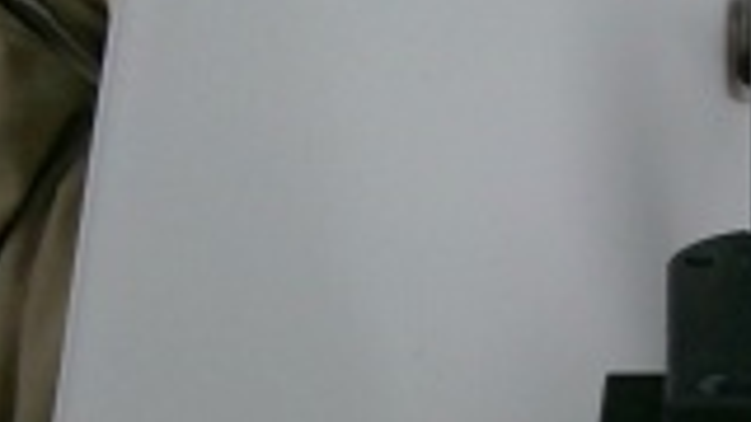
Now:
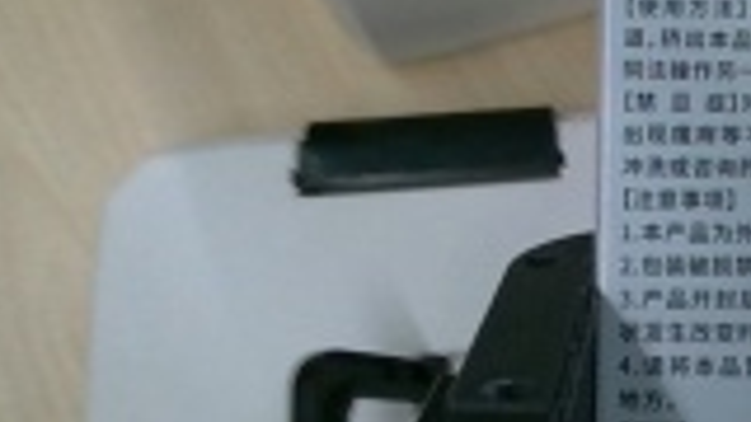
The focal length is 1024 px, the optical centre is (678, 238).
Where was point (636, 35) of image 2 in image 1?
moved
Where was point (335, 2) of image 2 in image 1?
out of view
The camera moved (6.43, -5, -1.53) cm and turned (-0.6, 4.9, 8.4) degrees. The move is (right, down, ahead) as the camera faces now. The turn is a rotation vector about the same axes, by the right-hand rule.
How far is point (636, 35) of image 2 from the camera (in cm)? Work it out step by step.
Same point in image 1: it moved, so can't triangulate
Estimated depth ≈ 8.9 cm
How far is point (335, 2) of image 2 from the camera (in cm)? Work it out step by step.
Same point in image 1: out of view, so can't triangulate
Estimated depth ≈ 25.6 cm
